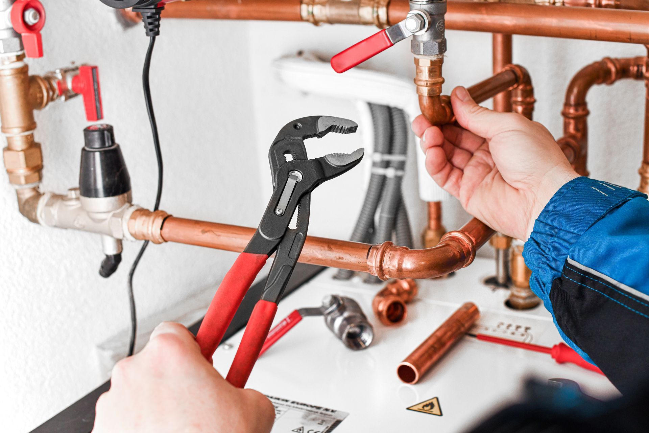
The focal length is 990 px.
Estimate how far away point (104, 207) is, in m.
1.007
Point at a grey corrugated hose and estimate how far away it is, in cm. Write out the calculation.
Location: (393, 185)
Edges: (379, 281), (401, 110)
Apparent span = √((401 − 379)² + (281 − 110)²) = 172 px
Actual span ≈ 22.3 cm
Depth = focal length × actual span / apparent span = 990 × 22.3 / 172 = 128.4 cm
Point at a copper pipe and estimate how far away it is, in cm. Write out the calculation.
Location: (325, 248)
Edges: (130, 230), (473, 258)
Apparent span = √((473 − 130)² + (258 − 230)²) = 344 px
Actual span ≈ 30.9 cm
Depth = focal length × actual span / apparent span = 990 × 30.9 / 344 = 88.9 cm
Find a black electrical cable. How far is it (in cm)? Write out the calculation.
Location: (159, 189)
Edges: (130, 355), (154, 36)
Apparent span = √((154 − 130)² + (355 − 36)²) = 320 px
Actual span ≈ 34.5 cm
Depth = focal length × actual span / apparent span = 990 × 34.5 / 320 = 106.7 cm
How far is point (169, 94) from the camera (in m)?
1.242
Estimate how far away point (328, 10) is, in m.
1.035
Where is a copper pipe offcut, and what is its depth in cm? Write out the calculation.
Location: (437, 344)
Edges: (401, 380), (476, 306)
Apparent span = √((476 − 401)² + (380 − 306)²) = 105 px
Actual span ≈ 11.5 cm
Depth = focal length × actual span / apparent span = 990 × 11.5 / 105 = 108.4 cm
